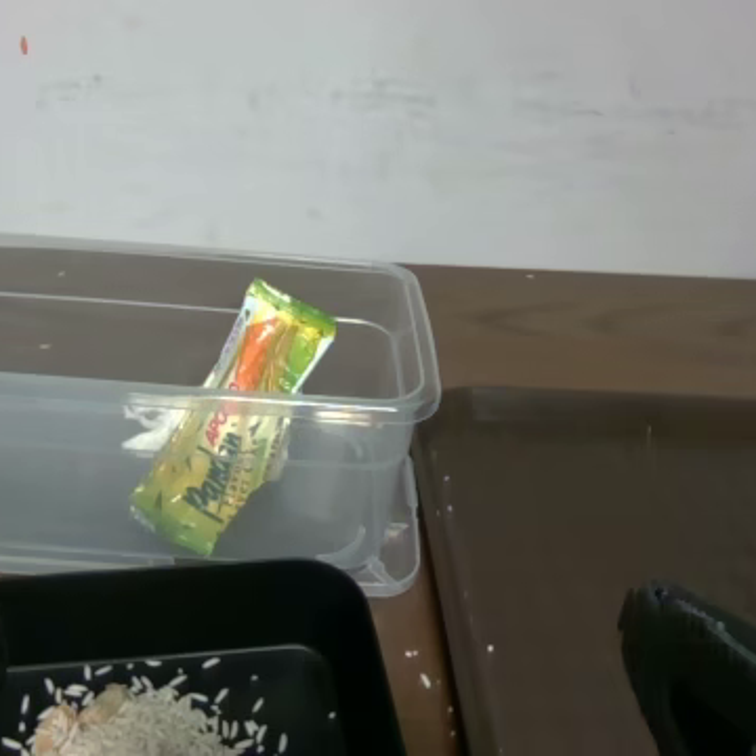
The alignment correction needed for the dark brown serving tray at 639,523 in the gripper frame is 16.9 cm right and 14.7 cm down.
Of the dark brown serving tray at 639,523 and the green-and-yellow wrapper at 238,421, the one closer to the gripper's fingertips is the green-and-yellow wrapper.
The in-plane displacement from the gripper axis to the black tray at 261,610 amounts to 1.9 cm left and 12.9 cm down.
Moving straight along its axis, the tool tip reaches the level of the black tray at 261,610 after 13.2 cm.
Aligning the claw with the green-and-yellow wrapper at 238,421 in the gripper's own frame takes 2.7 cm left and 5.7 cm down.
